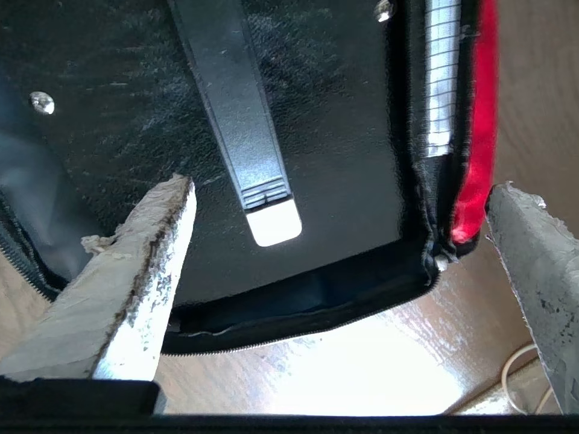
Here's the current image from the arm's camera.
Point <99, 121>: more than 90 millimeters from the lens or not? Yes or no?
Yes
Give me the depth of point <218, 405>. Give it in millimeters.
481 millimeters
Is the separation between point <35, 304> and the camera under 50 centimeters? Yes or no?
Yes
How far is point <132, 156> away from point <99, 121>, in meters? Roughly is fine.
0.02 meters
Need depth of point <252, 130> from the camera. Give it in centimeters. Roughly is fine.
17 centimeters
